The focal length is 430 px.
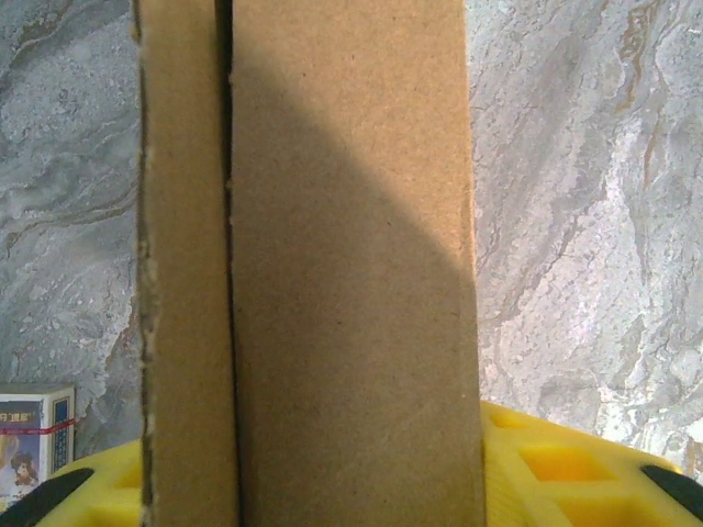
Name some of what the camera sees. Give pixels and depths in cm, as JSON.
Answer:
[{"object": "small printed box", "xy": [33, 423], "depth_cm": 21.1}]

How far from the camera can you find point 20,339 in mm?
235

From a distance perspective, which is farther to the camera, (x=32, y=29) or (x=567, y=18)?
(x=32, y=29)

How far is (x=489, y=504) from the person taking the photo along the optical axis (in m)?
0.069

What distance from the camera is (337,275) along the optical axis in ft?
0.226

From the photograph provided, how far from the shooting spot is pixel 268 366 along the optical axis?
68mm

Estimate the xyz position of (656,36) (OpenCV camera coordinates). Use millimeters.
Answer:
(148, -112, 210)

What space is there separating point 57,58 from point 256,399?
0.271 m

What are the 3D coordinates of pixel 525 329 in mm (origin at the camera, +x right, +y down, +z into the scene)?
(82, 32, 208)

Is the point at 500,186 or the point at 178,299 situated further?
the point at 500,186

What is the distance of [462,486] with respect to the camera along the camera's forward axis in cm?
6.8

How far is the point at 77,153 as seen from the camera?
238mm

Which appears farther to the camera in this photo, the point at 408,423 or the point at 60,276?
the point at 60,276

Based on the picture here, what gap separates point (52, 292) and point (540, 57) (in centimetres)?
28.7

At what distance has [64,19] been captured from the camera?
0.244 m

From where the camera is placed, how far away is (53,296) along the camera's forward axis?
234 millimetres

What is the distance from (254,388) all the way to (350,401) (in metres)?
0.016

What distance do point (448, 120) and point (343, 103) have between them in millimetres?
17
